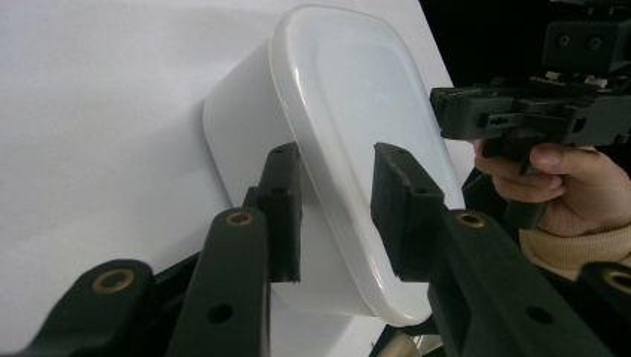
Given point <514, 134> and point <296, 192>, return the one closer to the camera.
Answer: point <296, 192>
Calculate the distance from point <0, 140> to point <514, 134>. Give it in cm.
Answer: 22.7
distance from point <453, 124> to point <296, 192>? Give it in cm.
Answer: 13.1
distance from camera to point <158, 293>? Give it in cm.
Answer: 6.0
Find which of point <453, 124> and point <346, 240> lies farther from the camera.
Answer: point <453, 124>
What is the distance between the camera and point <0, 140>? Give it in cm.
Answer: 9.3
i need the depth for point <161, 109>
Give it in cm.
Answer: 13.3
